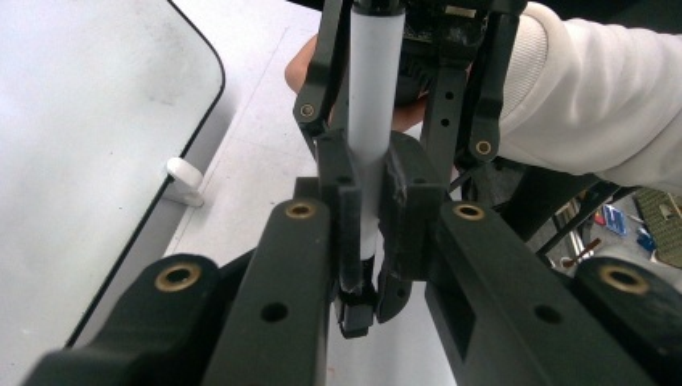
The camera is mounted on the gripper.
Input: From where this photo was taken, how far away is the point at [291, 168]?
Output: 28.1 centimeters
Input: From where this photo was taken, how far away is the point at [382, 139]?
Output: 9.5 centimeters
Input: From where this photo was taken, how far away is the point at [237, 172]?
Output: 26.4 centimeters
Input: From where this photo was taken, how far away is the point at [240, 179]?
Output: 26.1 centimeters
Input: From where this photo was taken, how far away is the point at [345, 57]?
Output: 14.5 centimeters
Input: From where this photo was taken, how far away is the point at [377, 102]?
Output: 8.7 centimeters
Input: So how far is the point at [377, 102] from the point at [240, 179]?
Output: 19.3 centimeters
